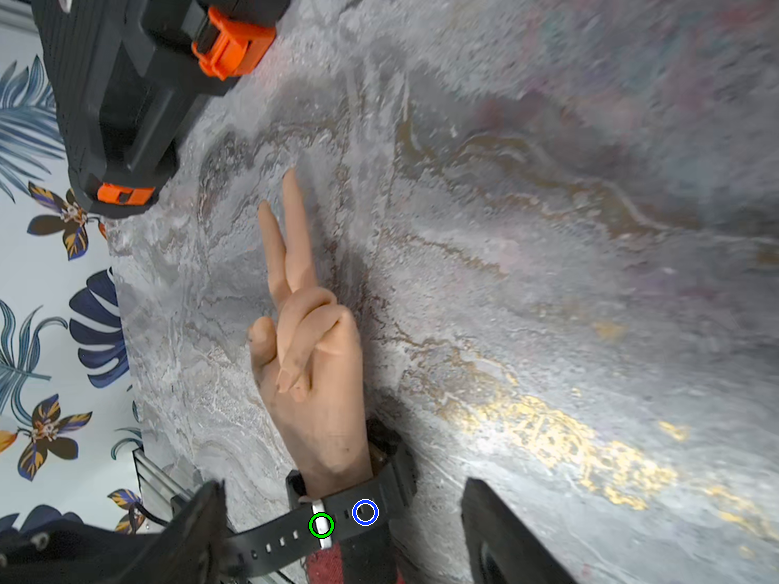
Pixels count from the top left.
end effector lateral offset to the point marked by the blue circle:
right 0.4 inches
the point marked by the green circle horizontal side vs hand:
left
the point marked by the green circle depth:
7.3 inches
